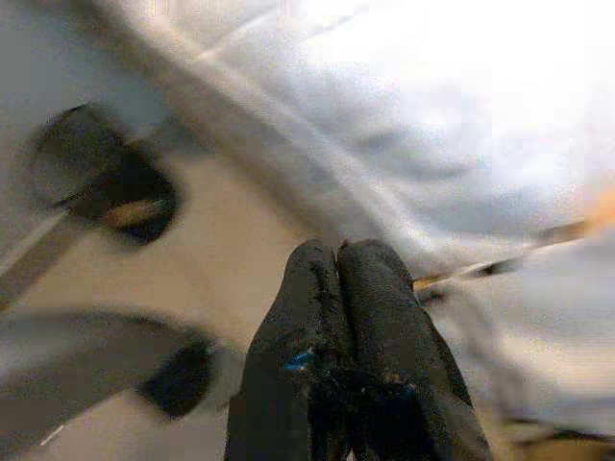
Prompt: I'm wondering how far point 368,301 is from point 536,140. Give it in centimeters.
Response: Approx. 9.2 cm.

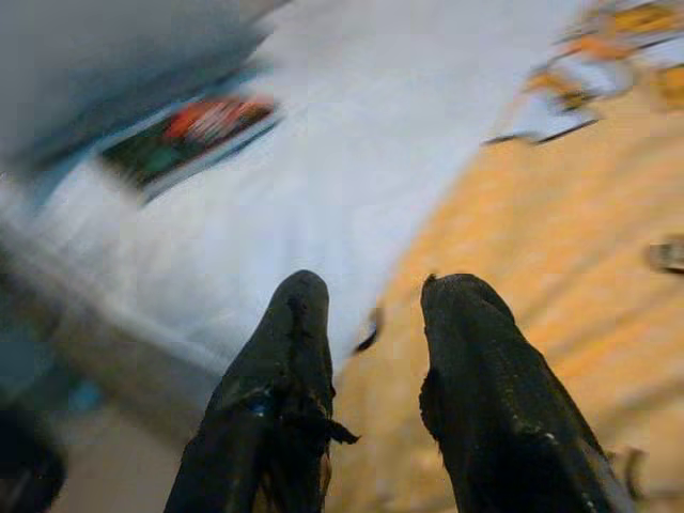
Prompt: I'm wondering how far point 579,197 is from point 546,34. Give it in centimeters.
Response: Approx. 35.7 cm.

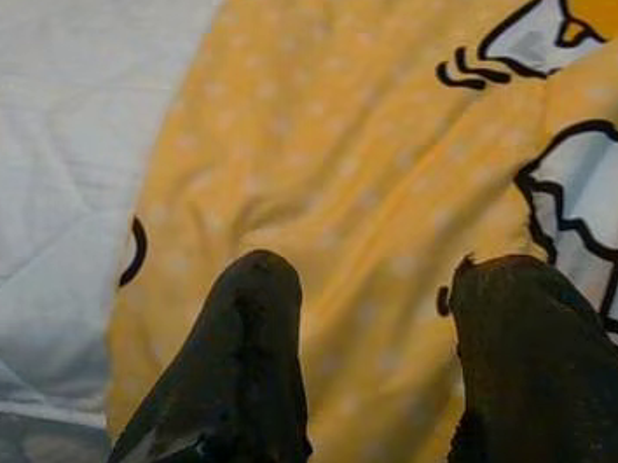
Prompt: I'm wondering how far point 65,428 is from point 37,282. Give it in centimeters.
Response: Approx. 8.4 cm.

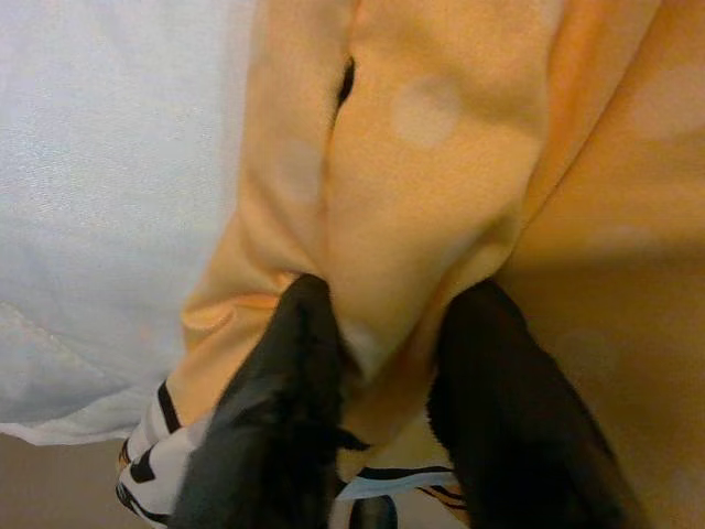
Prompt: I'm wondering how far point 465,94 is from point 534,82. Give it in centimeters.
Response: Approx. 1.0 cm.

